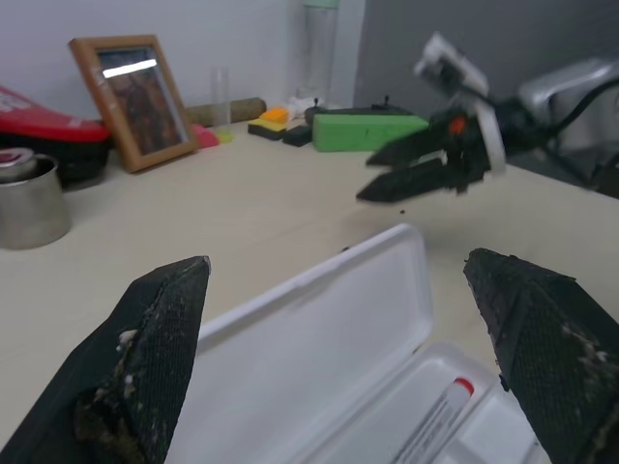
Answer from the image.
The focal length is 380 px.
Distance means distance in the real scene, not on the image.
distance from pixel (408,245) to pixel (112,180) is roughly 42.8 cm
A straight line from pixel (423,346) to pixel (398,329) would be 4.1 cm long.
Seen from the camera, of pixel (408,245) and pixel (112,180) the further one is pixel (112,180).
Pixel (522,263) appears at a camera distance of 8.1 cm.
Looking through the camera, pixel (398,329) is about 26.2 cm away.
From the lens, pixel (110,334) is about 6.4 cm away.
Looking through the camera, pixel (261,88) is about 83.5 cm away.
